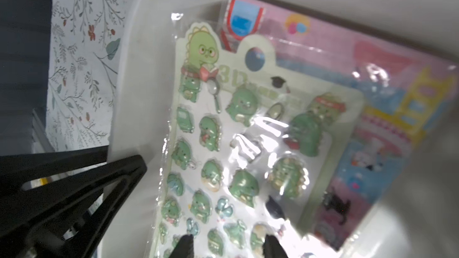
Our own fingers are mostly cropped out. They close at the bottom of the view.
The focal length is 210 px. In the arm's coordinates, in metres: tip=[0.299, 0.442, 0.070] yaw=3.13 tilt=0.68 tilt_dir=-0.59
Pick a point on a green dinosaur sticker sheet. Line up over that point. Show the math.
Green dinosaur sticker sheet: at (262, 123)
Going straight down, the gripper lands at: (258, 221)
Gap right in the picture ≈ 0.002 m
Gap up in the picture ≈ 0.051 m
Picture right, in the arm's axes = (cos(yaw), sin(yaw)) = (cos(3.13), sin(3.13)) = (-1.000, 0.012)
Picture up, in the arm's axes = (-sin(yaw), cos(yaw)) = (-0.012, -1.000)
Move = gap right × picture right + gap up × picture up = 0.002 × (-1.000, 0.012) + 0.051 × (-0.012, -1.000) = (-0.003, -0.051) m
Target = tip + move = (0.299, 0.442) + (-0.003, -0.051) = (0.296, 0.391) m
Length of the move = √((-0.003)² + (-0.051)²) = 0.051 m
Lined up already (within 0.02 m)? 0.051 ≥ 0.02, so no
